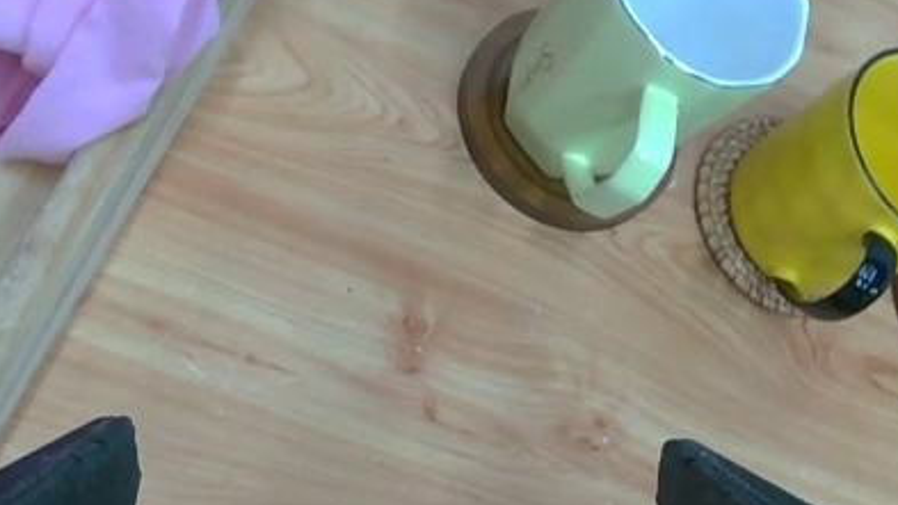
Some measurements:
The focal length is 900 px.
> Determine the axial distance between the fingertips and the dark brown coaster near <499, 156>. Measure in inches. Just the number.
9.4
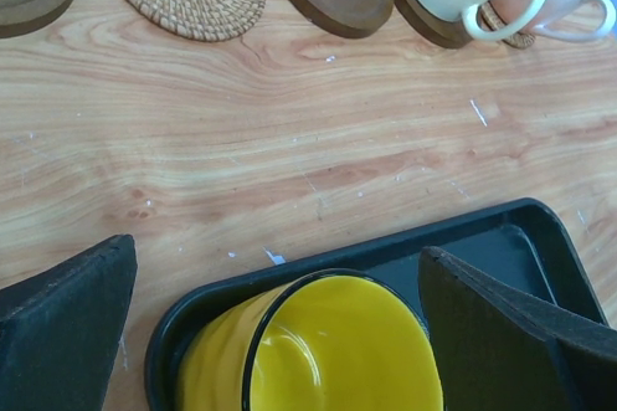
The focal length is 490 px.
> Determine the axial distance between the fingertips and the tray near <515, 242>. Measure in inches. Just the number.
5.4
